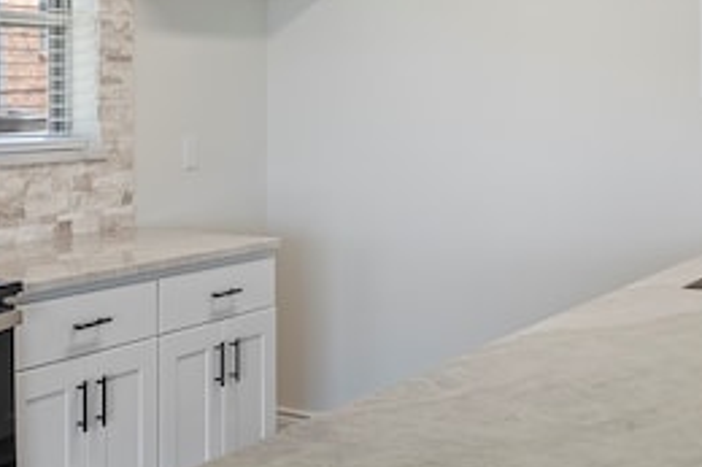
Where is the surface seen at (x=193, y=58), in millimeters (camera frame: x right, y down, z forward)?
(-586, -650, 4467)

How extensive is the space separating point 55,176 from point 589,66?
6.09ft

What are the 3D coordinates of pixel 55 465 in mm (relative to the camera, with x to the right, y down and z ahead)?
(-762, 594, 3171)

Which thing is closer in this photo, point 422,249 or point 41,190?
point 41,190

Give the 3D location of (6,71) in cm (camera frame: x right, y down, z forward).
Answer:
(-108, -51, 375)

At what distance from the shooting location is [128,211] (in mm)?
4170

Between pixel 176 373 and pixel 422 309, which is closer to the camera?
pixel 176 373

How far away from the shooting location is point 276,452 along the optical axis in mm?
1494

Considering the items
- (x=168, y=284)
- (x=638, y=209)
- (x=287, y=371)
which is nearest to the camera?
(x=168, y=284)

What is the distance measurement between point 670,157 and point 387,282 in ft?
3.87

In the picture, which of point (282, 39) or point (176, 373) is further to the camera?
point (282, 39)

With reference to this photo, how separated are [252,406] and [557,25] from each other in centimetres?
168

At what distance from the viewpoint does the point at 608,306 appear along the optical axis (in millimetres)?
2523

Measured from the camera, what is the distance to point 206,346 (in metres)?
3.70

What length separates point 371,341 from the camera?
4.77 meters

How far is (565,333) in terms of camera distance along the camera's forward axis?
7.29 ft

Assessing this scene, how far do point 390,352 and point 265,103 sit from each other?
1105 mm

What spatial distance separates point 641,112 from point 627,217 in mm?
359

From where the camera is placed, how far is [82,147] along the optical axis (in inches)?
157

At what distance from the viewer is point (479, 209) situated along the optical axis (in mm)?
4505

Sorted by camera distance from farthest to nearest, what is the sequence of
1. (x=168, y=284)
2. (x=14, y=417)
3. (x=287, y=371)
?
1. (x=287, y=371)
2. (x=168, y=284)
3. (x=14, y=417)

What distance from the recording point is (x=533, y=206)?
14.4 feet

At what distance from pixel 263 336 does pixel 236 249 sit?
0.34 meters
